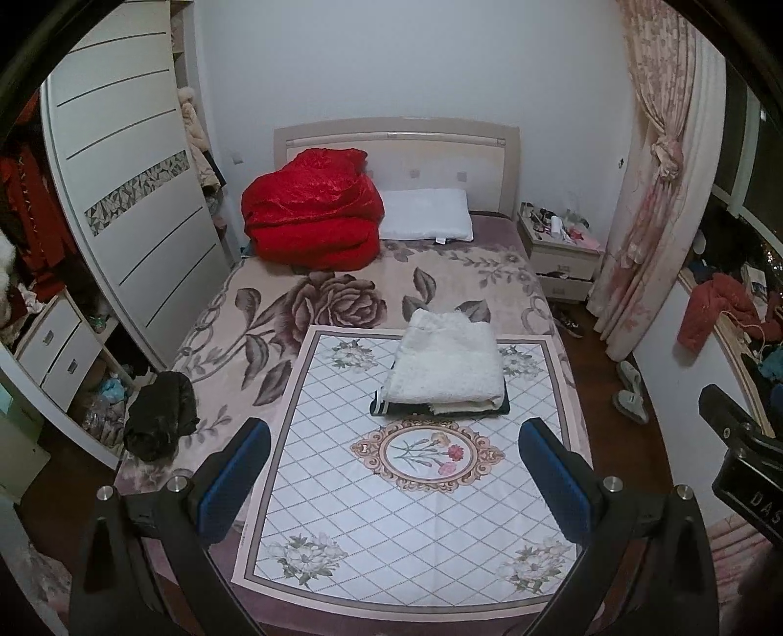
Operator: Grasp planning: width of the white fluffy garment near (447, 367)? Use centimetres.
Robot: Best guess: 26.9 centimetres.
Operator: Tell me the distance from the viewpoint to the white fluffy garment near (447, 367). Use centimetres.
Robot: Estimated at 70.4 centimetres.
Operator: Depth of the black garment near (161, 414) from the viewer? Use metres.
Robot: 0.668 metres from the camera.
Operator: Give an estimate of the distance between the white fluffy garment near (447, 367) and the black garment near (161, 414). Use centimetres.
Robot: roughly 82.5 centimetres
